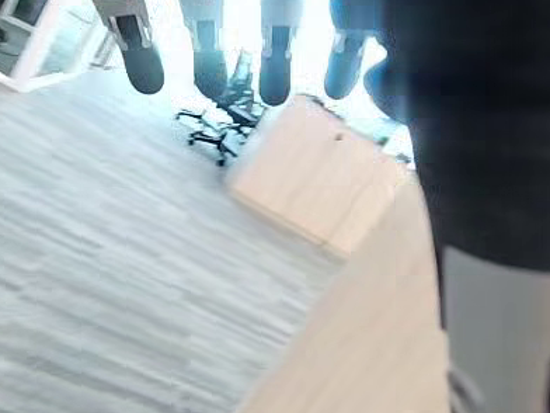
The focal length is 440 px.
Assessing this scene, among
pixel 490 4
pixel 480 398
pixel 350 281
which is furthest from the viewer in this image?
pixel 350 281

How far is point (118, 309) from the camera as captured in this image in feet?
3.25

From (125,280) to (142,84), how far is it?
1035 millimetres

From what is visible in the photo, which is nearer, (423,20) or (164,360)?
(423,20)

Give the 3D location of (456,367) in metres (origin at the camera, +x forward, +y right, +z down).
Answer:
(0.091, 0.034, 0.031)

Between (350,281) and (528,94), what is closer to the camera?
(528,94)

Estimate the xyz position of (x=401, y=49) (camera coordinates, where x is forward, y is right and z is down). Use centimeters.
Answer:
(6.3, 1.8, -2.2)

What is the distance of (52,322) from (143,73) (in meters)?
0.86

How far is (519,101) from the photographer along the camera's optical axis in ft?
0.20

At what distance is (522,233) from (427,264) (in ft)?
2.05

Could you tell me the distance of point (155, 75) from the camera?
144 millimetres

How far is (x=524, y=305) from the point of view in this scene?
0.07m

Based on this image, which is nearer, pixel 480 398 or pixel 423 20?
pixel 423 20

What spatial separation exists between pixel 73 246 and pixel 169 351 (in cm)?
38.1

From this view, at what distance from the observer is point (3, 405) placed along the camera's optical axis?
2.146 ft

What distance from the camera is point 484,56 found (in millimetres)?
59

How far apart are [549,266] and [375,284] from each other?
26.96 inches

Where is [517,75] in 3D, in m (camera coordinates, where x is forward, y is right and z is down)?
(0.059, 0.030, -0.017)

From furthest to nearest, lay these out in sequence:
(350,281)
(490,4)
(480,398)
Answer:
(350,281) → (480,398) → (490,4)

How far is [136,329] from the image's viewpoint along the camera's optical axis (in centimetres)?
97.1

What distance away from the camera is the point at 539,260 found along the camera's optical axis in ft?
0.23

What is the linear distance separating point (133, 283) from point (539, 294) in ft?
3.71

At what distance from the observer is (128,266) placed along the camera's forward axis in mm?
1159
